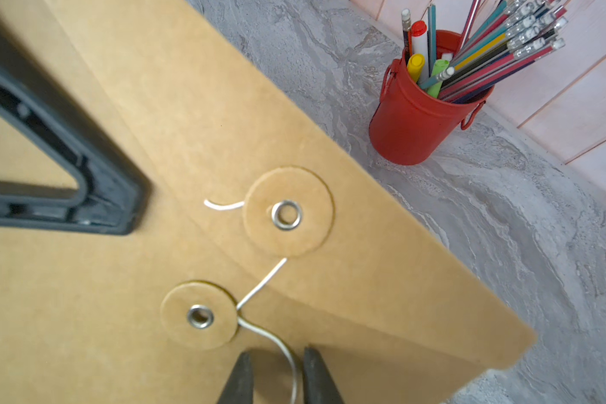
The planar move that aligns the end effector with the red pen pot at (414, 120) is one hundred forty-four millimetres to the right and twenty-three millimetres up.
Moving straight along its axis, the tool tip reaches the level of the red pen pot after two hundred sixty-two millimetres.
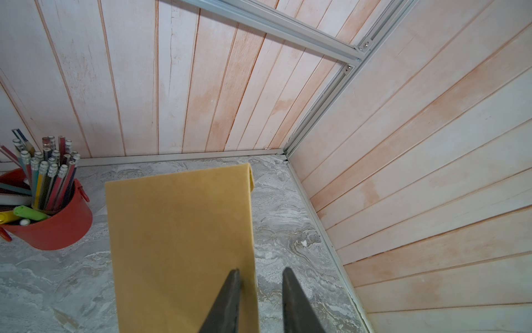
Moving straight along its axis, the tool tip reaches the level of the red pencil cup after one hundred fifty-six millimetres.
